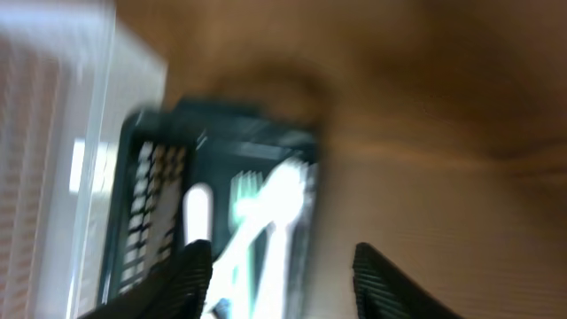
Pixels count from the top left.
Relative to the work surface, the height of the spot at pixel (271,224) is 18mm.
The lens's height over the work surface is 252mm.
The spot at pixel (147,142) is 72mm above the work surface.
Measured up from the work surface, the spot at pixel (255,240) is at 16mm.
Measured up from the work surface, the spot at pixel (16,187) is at 44mm.
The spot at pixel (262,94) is 0mm above the work surface.
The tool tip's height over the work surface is 157mm.
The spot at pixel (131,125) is 87mm above the work surface.
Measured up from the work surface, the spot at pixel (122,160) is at 86mm.
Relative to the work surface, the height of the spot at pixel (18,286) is 29mm.
